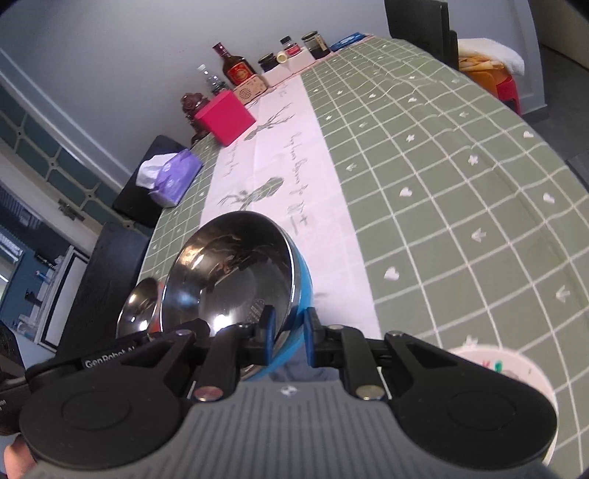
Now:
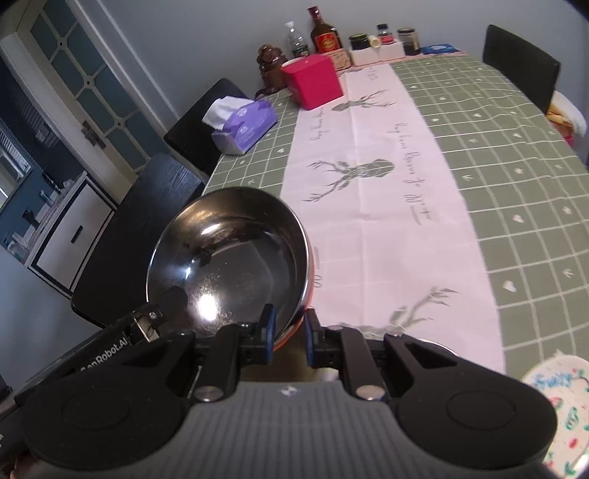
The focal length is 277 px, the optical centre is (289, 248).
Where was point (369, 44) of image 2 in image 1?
[277, 62]
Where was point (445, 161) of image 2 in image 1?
[331, 158]
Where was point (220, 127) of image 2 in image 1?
[152, 186]
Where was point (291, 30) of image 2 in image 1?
[205, 72]
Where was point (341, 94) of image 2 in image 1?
[254, 121]
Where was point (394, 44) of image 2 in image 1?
[301, 53]
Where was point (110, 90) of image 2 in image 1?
[73, 166]
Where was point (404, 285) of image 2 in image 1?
hidden
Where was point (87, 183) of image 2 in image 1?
[75, 256]
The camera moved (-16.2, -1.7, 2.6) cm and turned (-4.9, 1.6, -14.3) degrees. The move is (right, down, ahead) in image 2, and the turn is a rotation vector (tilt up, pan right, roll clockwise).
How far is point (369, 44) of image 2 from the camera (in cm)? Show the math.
Match in image 1: (277, 62)
Lens distortion: too large to triangulate
Depth ~ 71.1 cm
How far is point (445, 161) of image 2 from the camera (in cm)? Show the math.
Match in image 1: (331, 158)
Lens distortion: too large to triangulate
Depth ~ 38.0 cm
